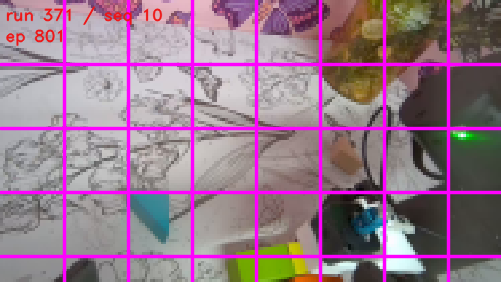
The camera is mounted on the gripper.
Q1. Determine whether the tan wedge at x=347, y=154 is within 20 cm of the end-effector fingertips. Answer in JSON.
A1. {"result": false}

